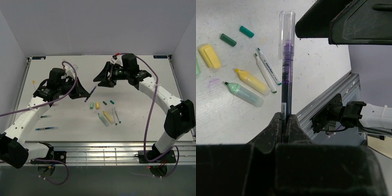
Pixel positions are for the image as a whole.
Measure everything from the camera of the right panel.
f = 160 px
I want the depth gap: how far behind the pen at 286,77 is the ribbed bare-metal rail at 329,96?
approximately 487 mm
Looking at this photo, is the spot at pixel 324,71 farther from the camera than the spot at pixel 269,8? True or false?
true
Which is the far one, the spot at pixel 286,85 or the spot at pixel 358,60?
the spot at pixel 358,60
What's the range from the camera to the spot at pixel 322,138?
approximately 625 mm
Depth of the spot at pixel 302,109 from the viewer?
approximately 526 mm
